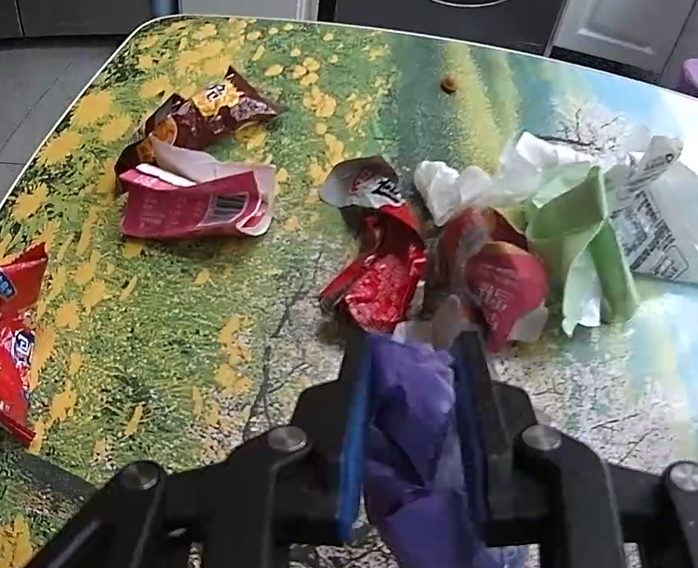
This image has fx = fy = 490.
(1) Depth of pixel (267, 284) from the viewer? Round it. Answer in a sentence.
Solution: Pixel (267, 284) is at a depth of 23 centimeters.
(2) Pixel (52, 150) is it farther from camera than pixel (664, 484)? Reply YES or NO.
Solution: YES
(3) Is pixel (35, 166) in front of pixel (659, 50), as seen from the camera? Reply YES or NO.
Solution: YES
